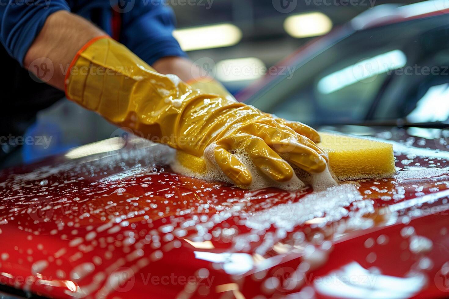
please estimate depth for the yellow sponge at column 339, row 157
A) 48 cm B) 34 cm
A)
Give an estimate of the distance between the yellow rubber glove at column 187, row 114 and the yellow sponge at column 339, row 157.
A) 10 cm B) 19 cm
B)
How long do you think the yellow sponge at column 339, row 157 is?
A) 13 cm B) 20 cm
B)
How far back from the lens is the yellow rubber glove at column 187, row 114?
A) 58 cm B) 31 cm
A)
